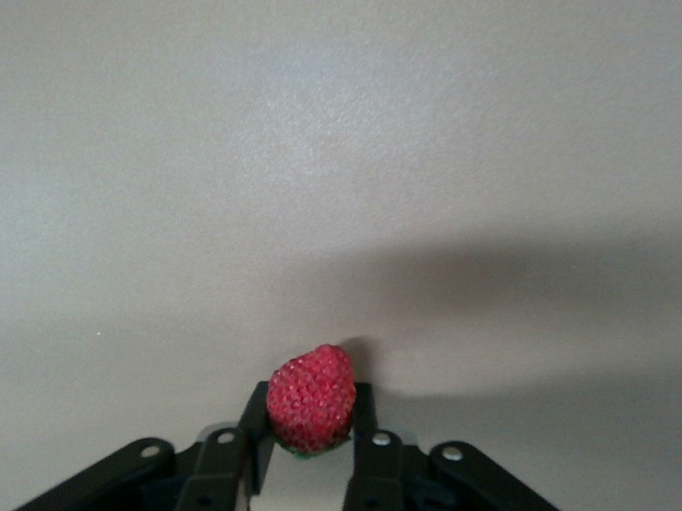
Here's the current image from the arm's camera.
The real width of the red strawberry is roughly 2.9 centimeters.
